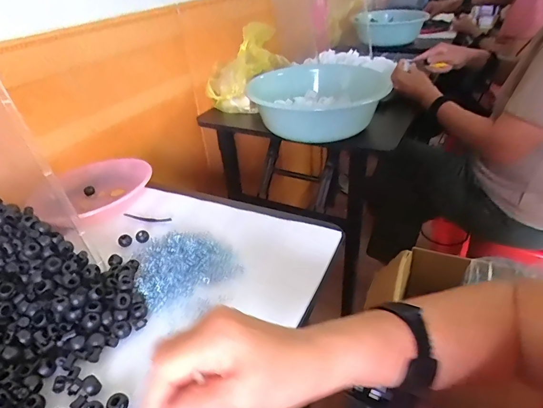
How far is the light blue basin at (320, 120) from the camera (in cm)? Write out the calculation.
Edges: (246, 86), (392, 86)
Actual size ≈ 32.0 cm
Apparent size = 392 − 246 = 146 px
Focal length ≈ 360 px
Depth = focal length × actual size ÷ apparent size = 360 × 32.0 ÷ 146 = 78.9 cm
